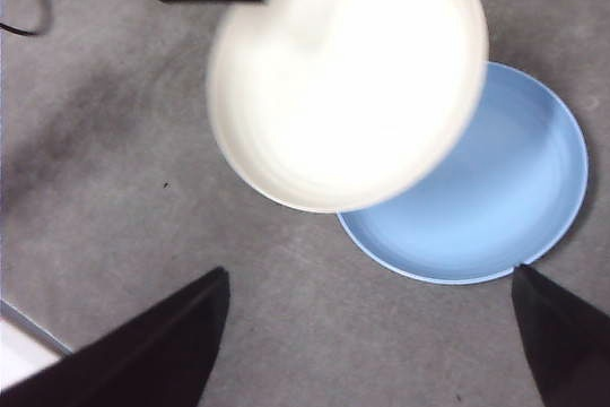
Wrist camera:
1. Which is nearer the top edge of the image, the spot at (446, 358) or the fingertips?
The fingertips.
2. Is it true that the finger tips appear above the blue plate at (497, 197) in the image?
No.
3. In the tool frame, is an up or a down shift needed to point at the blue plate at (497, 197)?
Down.
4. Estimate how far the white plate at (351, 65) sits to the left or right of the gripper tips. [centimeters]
Left: 1.3 centimeters.
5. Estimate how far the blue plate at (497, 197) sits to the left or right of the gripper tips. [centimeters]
Right: 10.0 centimeters.
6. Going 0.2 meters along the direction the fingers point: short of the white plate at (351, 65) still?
Yes.
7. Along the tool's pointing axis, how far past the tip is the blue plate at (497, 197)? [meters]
0.260 meters.
